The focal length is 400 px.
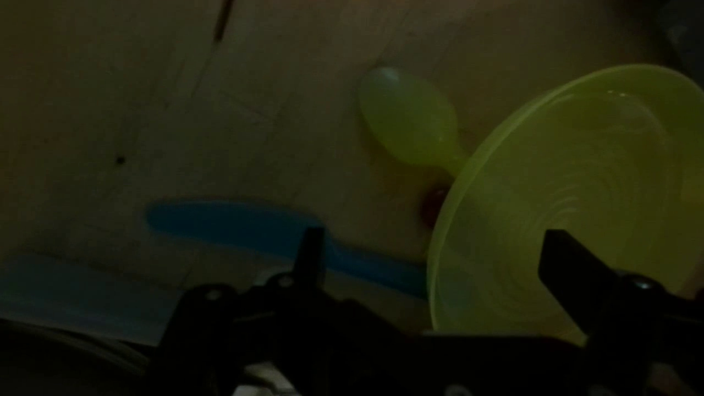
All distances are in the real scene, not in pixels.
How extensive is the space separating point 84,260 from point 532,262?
22.1cm

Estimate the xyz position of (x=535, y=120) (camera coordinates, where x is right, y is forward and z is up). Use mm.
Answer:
(84, 187, 37)

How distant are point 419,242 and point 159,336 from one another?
0.404 ft

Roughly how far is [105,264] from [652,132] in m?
0.27

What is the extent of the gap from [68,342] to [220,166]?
3.54 inches

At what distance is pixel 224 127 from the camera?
0.15 metres

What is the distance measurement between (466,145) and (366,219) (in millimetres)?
58

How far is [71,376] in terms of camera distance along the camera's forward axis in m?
0.16

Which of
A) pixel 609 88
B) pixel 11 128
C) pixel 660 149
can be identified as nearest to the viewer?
pixel 11 128

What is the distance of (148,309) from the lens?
0.15m

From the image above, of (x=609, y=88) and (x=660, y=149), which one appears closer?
(x=609, y=88)

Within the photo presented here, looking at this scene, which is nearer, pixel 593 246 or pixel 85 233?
pixel 85 233

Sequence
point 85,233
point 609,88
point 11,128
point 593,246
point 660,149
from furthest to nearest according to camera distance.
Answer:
point 593,246, point 660,149, point 609,88, point 85,233, point 11,128

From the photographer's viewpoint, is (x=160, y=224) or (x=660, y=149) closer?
(x=160, y=224)

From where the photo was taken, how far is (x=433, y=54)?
6.42 inches

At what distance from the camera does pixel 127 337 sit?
0.443 ft

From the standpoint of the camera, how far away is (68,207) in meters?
0.15

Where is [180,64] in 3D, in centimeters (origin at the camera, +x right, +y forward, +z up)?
(-6.1, 14.0, 4.7)

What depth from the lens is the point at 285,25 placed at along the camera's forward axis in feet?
0.47

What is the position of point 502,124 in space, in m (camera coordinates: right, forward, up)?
(0.068, 0.185, 0.034)

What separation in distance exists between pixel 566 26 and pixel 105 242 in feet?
0.69

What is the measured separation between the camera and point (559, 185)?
0.688ft

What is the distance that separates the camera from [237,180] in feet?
0.54
